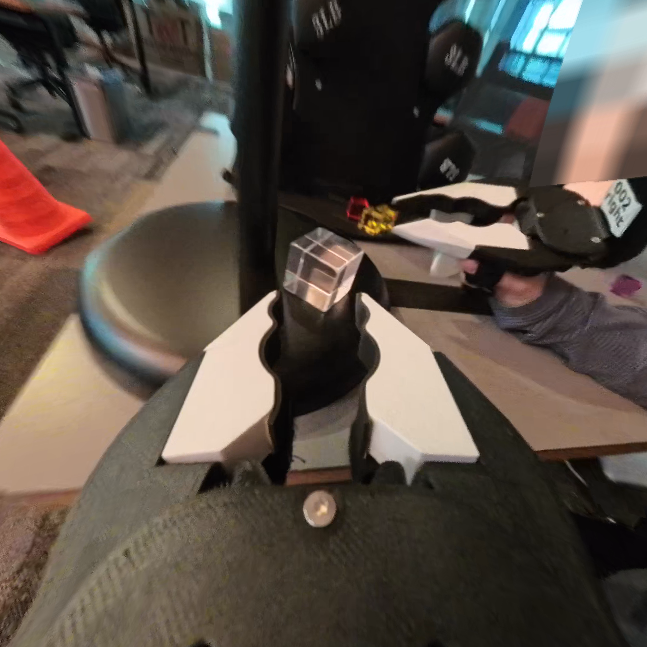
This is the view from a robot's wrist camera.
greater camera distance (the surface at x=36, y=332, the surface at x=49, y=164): surface at x=49, y=164
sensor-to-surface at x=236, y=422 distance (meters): 0.070
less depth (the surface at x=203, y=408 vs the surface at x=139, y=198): surface at x=203, y=408
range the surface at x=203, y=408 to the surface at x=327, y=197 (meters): 0.414
